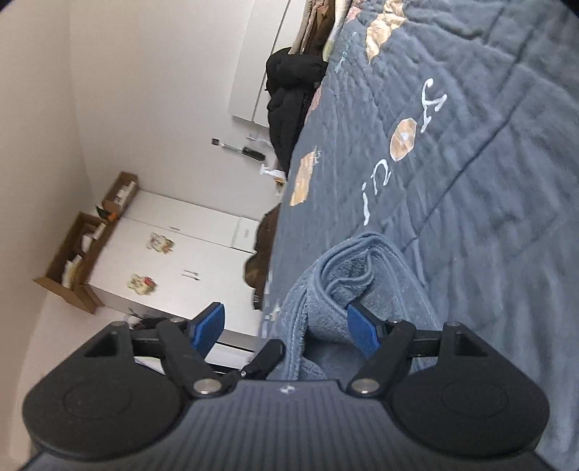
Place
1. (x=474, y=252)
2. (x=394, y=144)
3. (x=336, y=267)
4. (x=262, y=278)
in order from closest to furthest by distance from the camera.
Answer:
(x=474, y=252) → (x=336, y=267) → (x=394, y=144) → (x=262, y=278)

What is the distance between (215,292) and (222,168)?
1048 mm

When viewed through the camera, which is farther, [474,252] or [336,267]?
[336,267]

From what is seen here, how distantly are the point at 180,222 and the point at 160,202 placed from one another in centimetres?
32.8

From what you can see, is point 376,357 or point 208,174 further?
point 208,174

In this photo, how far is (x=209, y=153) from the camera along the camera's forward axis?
2078mm

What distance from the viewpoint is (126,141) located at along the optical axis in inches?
77.30

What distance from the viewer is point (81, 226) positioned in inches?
77.55

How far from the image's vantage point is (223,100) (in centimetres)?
167.7

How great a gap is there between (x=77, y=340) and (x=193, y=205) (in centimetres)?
181.7

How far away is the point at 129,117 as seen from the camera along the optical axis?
177.0cm

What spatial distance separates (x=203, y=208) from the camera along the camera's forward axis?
2.574 meters

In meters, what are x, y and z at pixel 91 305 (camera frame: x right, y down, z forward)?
(-1.816, 0.575, 1.961)

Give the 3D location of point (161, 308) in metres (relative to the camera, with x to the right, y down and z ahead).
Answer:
(-0.997, 0.513, 1.918)

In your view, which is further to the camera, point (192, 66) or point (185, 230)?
point (185, 230)

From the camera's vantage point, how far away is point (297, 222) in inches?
29.53

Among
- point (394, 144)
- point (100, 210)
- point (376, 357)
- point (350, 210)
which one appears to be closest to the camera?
point (376, 357)

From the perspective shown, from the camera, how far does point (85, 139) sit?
1.892 m

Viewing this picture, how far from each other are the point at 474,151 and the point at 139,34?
2.075 metres

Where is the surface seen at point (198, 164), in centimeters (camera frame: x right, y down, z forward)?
(-77.4, -68.8, 217.4)

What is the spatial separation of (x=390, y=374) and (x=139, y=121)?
2389 millimetres

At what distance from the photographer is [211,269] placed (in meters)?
2.255

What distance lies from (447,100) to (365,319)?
0.234m
